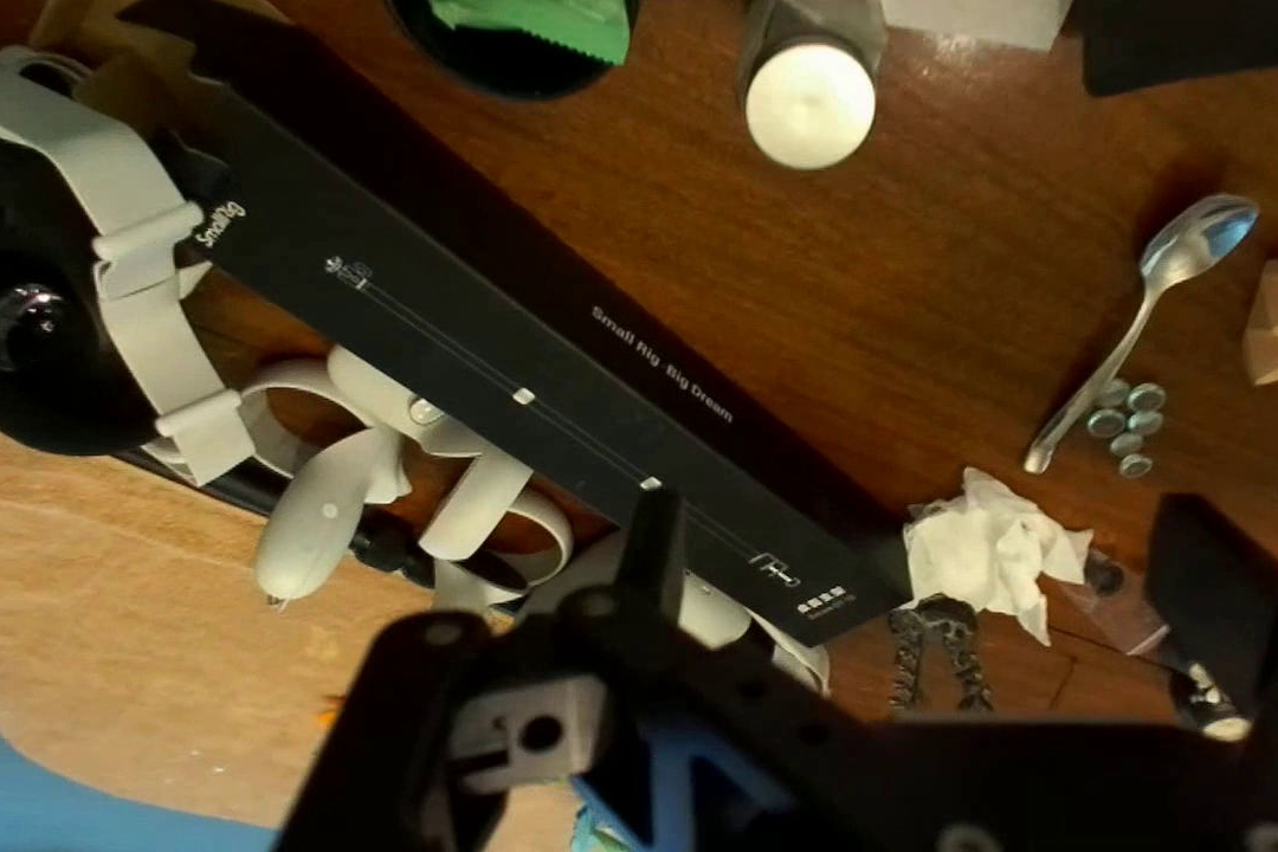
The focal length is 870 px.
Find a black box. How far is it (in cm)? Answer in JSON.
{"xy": [361, 226], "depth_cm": 36.4}
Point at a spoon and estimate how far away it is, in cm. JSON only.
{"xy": [1208, 228], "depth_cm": 39.8}
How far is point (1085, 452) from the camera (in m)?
0.539
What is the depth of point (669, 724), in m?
0.092
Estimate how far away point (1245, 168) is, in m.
0.403
